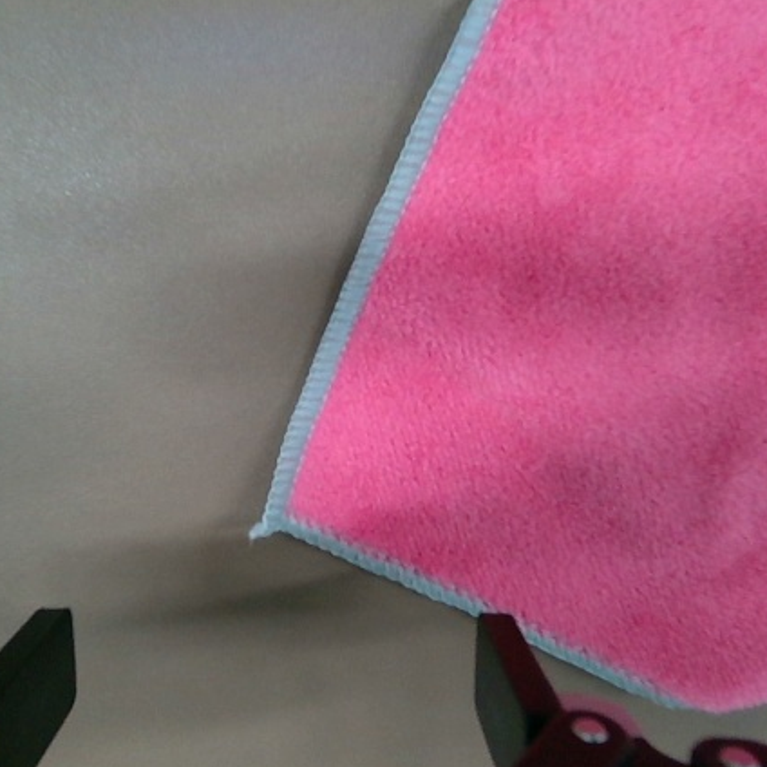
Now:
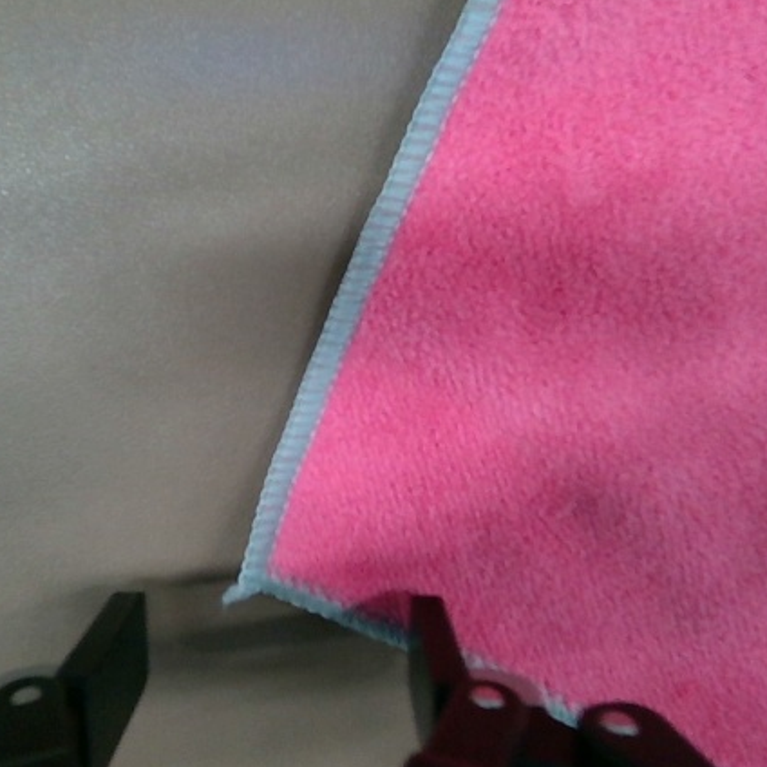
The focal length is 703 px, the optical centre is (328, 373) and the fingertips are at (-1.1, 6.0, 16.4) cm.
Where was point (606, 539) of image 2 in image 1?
[574, 490]
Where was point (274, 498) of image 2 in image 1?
[292, 451]
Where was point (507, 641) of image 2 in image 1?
[489, 577]
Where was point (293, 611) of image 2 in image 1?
[306, 548]
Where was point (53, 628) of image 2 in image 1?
[109, 578]
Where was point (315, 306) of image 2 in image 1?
[328, 289]
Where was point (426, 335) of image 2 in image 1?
[420, 314]
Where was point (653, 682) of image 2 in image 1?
[615, 614]
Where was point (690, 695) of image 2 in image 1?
[645, 624]
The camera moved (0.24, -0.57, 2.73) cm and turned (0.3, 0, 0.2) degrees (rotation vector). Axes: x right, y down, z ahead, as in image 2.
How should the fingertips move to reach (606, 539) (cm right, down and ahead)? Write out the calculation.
Same point in image 1: (574, 490)
Lens distortion: small
Corrected for the turn = (574, 490) rotated by (-0.3, 0, -0.2) degrees = (575, 493)
Disparity in y = 493 - 539 = -46 px
Pixels from centre = 493 - 373 = 120 px
Depth = (focal length * move down - pixels from centre * move ahead) / disparity = (703 * (-0.57) - 120 * 2.73) / (-46) = (-400.71 - 327.6) / (-46) = -728.31 / (-46) = 15.8 cm
Right of the camera = (x - centre x) * depth / focal length = (606 - 328) * 15.8 / 703 = 6.2 cm
Down from the camera = (y - centre y) * depth / focal length = (539 - 373) * 15.8 / 703 = 3.7 cm
Offset = (right, down, depth) - fingertips = (6.2, 3.7, 15.8) - (-1.1, 6.0, 16.4) = (7.3, -2.3, -0.6) cm
Would closing now pinch that exact spot? no
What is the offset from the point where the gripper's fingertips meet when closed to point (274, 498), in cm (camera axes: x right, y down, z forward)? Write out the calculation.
Same point in image 1: (292, 451)
Lens distortion: small
Corrected for the turn = (292, 451) rotated by (-0.3, 0, -0.2) degrees = (292, 455)
Disparity in y = 455 - 498 = -43 px
Pixels from centre = 455 - 373 = 82 px
Depth = (focal length * move down - pixels from centre * move ahead) / disparity = (703 * (-0.57) - 82 * 2.73) / (-43) = (-400.71 - 223.86) / (-43) = -624.57 / (-43) = 14.5 cm
Right of the camera = (x - centre x) * depth / focal length = (274 - 328) * 14.5 / 703 = -1.1 cm
Down from the camera = (y - centre y) * depth / focal length = (498 - 373) * 14.5 / 703 = 2.6 cm
Offset = (right, down, depth) - fingertips = (-1.1, 2.6, 14.5) - (-1.1, 6.0, 16.4) = (0.0, -3.4, -1.9) cm
Would closing now pinch that exact spot? no
